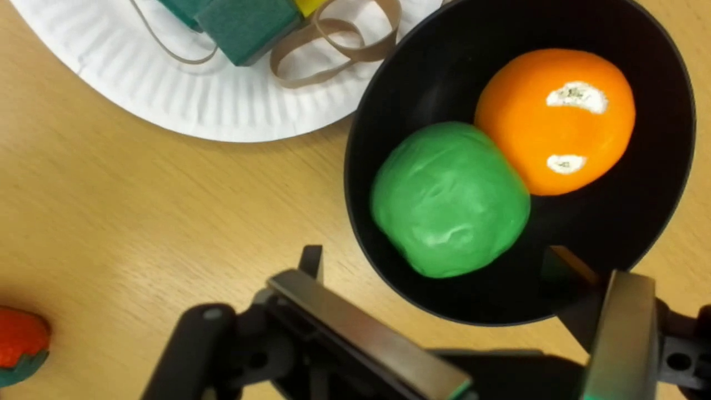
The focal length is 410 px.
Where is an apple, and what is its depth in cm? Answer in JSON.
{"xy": [450, 200], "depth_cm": 18.6}
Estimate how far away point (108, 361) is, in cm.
28.2
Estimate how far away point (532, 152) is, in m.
0.198
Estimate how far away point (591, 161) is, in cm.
19.5
